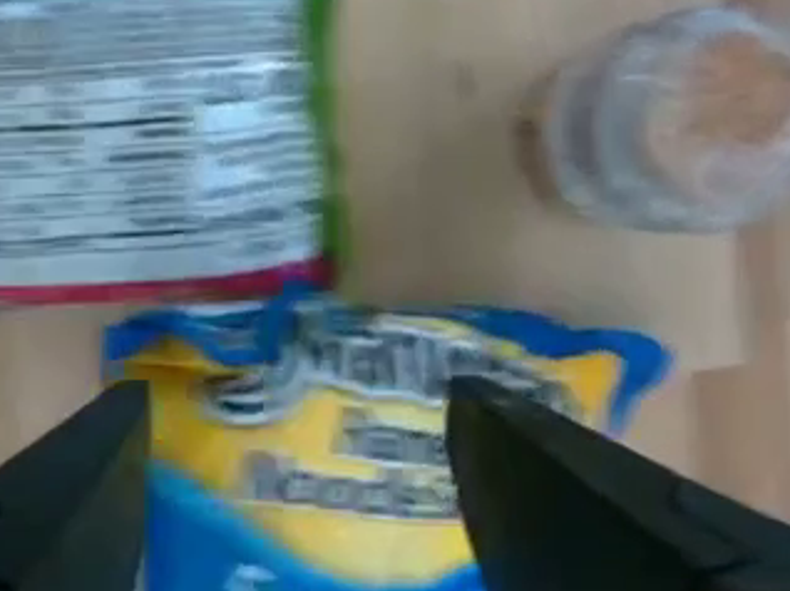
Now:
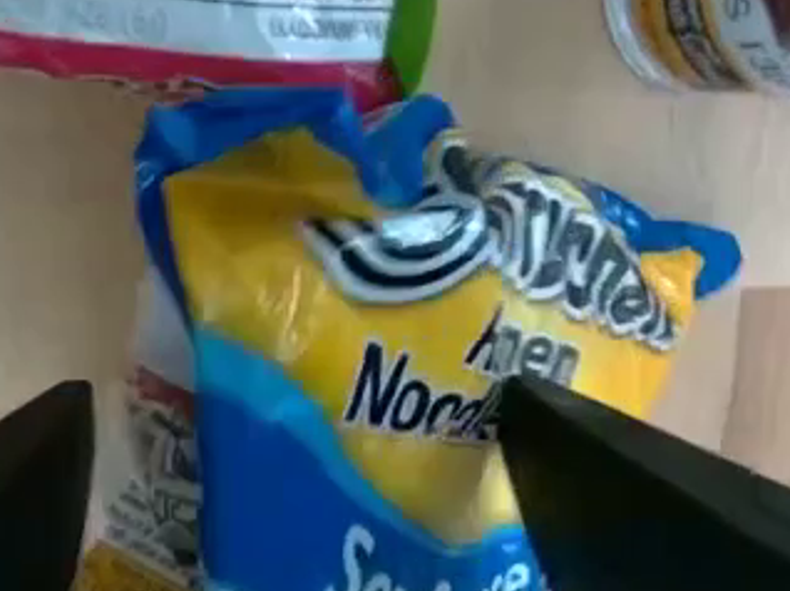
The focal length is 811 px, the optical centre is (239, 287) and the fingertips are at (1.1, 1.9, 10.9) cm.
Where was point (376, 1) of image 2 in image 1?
[297, 221]
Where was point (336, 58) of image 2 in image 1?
[273, 264]
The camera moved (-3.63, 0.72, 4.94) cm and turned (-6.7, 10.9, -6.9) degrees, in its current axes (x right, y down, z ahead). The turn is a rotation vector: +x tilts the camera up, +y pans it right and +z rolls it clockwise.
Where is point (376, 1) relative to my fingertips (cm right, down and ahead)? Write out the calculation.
Match in image 1: (297, 221)
Lens distortion: small
Corrected for the turn = (297, 221) rotated by (6.7, -10.9, 6.9) degrees = (156, 122)
Shift in x = 156 - 376 = -220 px
Pixels from centre = 156 - 239 = -83 px
Depth = (focal length · move right - pixels from centre · move ahead) / shift = (811 · (-3.63) - (-83) · 4.94) / (-220) = (-2943.93 - (-410.02)) / (-220) = -2533.91 / (-220) = 11.5 cm
Right of the camera = (x - centre x) · depth / focal length = (376 - 239) · 11.5 / 811 = 1.9 cm
Down from the camera = (y - centre y) · depth / focal length = (1 - 287) · 11.5 / 811 = -4.1 cm
From the fingertips = (right, down, depth) - fingertips = (1.9, -4.1, 11.5) - (1.1, 1.9, 10.9) = (0.8, -6.0, 0.6) cm
Between the fingers? no
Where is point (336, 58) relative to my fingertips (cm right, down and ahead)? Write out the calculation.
Match in image 1: (273, 264)
Lens distortion: small
Corrected for the turn = (273, 264) rotated by (6.7, -10.9, 6.9) degrees = (126, 162)
Shift in x = 126 - 336 = -210 px
Pixels from centre = 126 - 239 = -113 px
Depth = (focal length · move right - pixels from centre · move ahead) / shift = (811 · (-3.63) - (-113) · 4.94) / (-210) = (-2943.93 - (-558.22)) / (-210) = -2385.71 / (-210) = 11.4 cm
Right of the camera = (x - centre x) · depth / focal length = (336 - 239) · 11.4 / 811 = 1.4 cm
Down from the camera = (y - centre y) · depth / focal length = (58 - 287) · 11.4 / 811 = -3.2 cm
From the fingertips = (right, down, depth) - fingertips = (1.4, -3.2, 11.4) - (1.1, 1.9, 10.9) = (0.3, -5.1, 0.5) cm
Between the fingers? no
